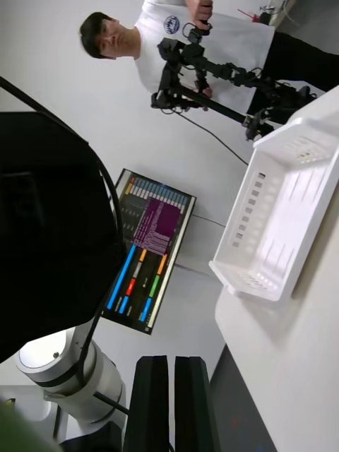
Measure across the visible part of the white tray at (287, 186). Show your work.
Real span ≈ 35.3 cm
Opposite edges: (245, 299), (312, 120)
Apparent span = √((312 - 245)² + (299 - 120)²) = 191 px
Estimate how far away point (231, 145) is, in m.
2.295
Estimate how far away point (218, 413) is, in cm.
210.5
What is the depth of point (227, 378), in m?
2.159
